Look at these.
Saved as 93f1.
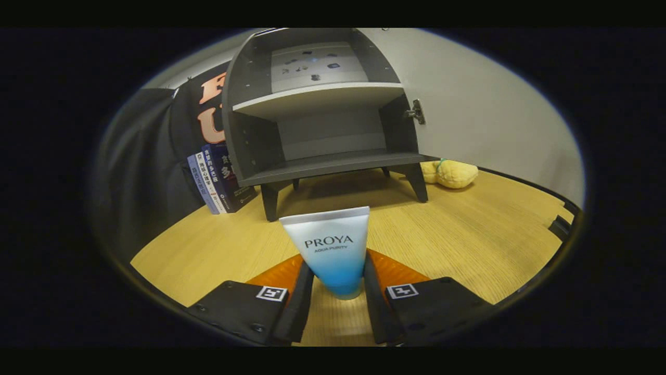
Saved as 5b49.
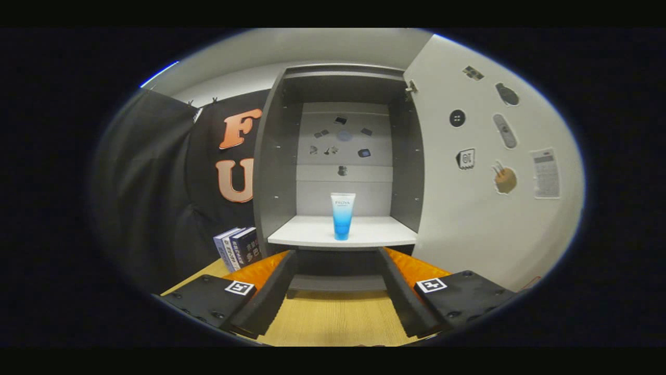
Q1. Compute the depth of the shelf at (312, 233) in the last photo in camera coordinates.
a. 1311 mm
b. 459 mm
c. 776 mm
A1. b

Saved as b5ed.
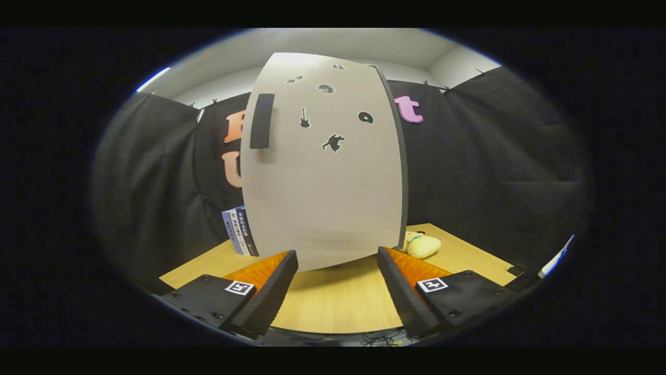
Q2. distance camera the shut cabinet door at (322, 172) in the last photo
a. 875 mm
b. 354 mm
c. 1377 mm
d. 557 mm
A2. b

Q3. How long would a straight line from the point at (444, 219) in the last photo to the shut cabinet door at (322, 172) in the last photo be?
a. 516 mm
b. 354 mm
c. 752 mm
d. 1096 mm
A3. d

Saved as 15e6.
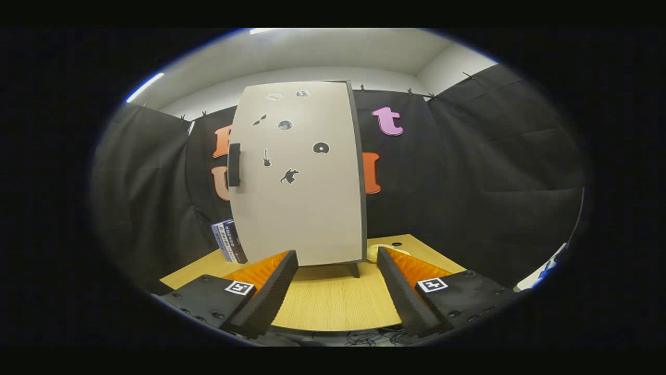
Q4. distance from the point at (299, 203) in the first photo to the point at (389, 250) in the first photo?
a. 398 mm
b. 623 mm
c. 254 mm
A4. c

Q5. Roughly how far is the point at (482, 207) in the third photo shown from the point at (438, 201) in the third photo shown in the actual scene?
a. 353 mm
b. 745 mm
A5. a

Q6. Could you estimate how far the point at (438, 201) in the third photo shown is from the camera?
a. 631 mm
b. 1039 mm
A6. b

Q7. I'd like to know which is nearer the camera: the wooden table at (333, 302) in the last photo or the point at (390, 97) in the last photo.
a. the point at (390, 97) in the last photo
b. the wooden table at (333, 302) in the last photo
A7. b

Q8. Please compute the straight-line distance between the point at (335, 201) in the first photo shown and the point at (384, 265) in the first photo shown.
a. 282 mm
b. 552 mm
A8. a

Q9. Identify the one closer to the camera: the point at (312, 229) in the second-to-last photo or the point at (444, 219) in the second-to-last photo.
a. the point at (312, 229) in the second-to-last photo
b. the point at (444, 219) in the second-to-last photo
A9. a

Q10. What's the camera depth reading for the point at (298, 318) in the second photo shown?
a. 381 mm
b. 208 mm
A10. a

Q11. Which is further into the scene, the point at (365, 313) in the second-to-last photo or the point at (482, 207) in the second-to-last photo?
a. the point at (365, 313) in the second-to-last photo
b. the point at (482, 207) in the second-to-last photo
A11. b

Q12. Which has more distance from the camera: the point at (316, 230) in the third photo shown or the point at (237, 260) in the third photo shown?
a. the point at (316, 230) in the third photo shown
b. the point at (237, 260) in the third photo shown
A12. b

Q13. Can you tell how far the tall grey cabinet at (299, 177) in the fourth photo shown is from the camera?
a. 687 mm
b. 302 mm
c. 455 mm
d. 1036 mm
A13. c

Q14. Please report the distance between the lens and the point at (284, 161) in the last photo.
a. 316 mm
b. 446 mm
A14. b

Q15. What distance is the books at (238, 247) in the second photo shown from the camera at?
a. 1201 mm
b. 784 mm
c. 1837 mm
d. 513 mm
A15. d

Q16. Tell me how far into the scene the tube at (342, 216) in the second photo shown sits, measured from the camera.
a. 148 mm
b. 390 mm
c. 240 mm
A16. b

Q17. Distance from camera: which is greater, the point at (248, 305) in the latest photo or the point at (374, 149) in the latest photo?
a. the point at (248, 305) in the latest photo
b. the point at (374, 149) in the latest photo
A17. b

